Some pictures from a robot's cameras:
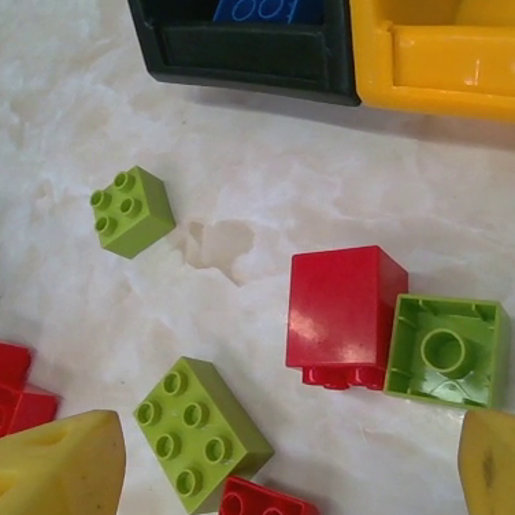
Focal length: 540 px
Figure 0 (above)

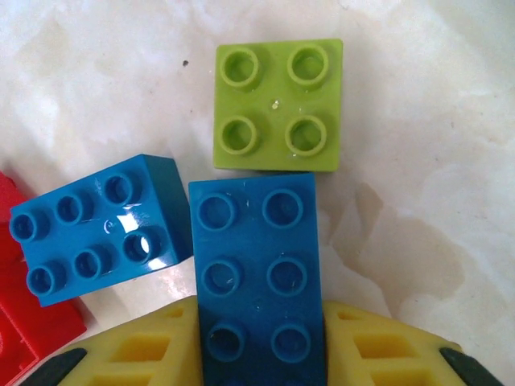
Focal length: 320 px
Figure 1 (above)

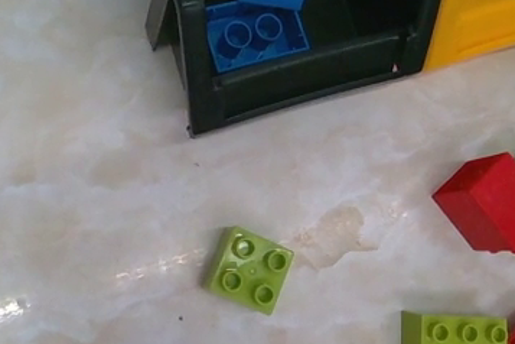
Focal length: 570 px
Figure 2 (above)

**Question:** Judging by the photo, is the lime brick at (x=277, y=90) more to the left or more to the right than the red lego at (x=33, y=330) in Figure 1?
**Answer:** right

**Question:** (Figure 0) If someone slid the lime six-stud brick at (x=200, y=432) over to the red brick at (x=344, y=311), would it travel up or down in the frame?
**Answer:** up

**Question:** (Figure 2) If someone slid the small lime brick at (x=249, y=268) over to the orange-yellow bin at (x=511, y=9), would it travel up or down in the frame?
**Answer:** up

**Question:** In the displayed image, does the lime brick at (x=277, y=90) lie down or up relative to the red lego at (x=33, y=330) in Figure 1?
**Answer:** up

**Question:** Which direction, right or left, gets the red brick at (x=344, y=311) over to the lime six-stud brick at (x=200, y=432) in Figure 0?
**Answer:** left

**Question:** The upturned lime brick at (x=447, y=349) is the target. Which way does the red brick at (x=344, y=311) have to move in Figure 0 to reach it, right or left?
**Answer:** right

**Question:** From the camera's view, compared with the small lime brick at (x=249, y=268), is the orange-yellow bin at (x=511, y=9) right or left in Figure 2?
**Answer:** right

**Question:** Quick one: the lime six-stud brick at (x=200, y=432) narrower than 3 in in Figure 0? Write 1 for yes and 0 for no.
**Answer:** 1

